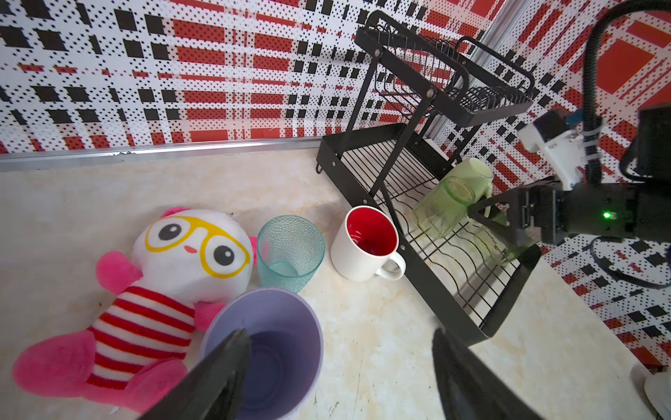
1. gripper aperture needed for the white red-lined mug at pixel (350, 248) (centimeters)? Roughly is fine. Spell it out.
ten centimetres
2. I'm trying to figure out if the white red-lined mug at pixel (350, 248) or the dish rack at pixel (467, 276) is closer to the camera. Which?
the white red-lined mug
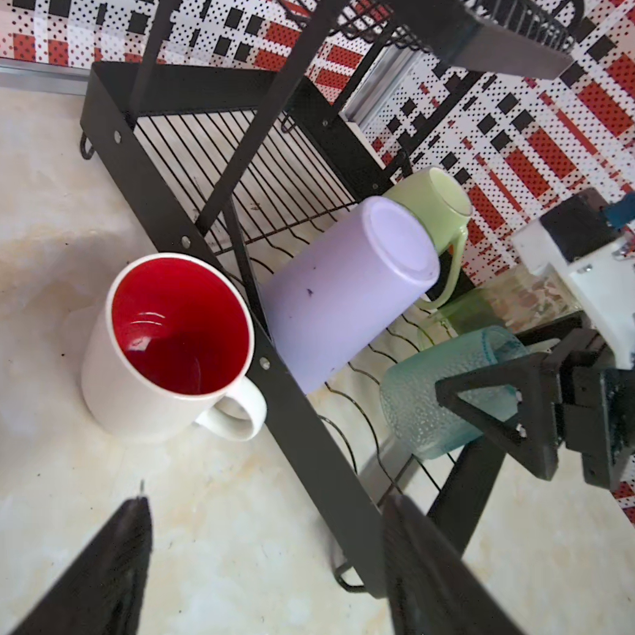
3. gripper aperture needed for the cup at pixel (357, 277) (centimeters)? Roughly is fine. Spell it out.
seven centimetres
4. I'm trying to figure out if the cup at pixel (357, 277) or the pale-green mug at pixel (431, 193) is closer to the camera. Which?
the cup
